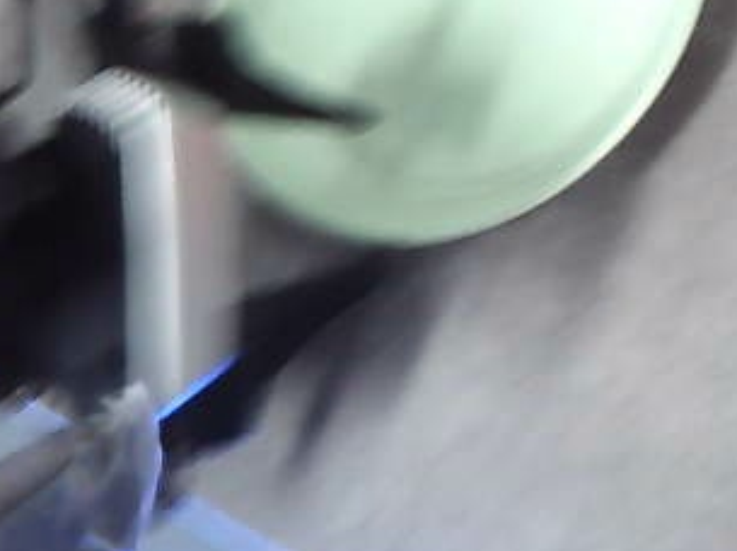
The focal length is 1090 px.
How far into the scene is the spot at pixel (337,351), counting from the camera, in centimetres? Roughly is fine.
It's 40 centimetres away.
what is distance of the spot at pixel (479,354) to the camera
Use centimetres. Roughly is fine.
Its depth is about 37 centimetres.
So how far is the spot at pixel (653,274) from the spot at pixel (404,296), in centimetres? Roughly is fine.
Roughly 9 centimetres.
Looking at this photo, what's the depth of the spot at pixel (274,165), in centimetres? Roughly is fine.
Roughly 43 centimetres from the viewpoint.
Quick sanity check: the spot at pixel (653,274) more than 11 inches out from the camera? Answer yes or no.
Yes
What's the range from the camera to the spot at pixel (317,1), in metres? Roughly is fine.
Roughly 0.45 metres from the viewpoint.
